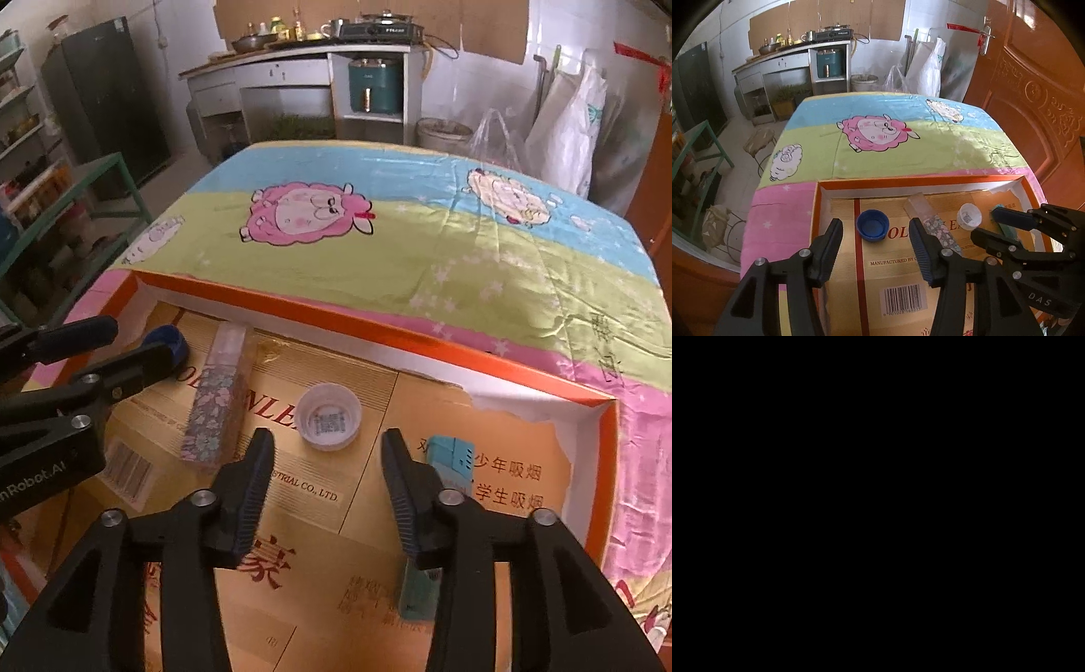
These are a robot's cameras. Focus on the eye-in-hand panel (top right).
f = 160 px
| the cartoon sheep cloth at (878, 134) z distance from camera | 0.247 m |
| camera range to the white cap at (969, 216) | 0.153 m |
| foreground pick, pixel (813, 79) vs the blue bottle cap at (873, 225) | The blue bottle cap at (873, 225) |
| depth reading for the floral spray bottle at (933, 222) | 0.137 m |
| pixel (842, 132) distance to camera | 0.247 m |
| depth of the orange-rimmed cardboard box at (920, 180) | 0.157 m |
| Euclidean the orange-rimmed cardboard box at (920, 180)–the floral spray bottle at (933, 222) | 0.045 m |
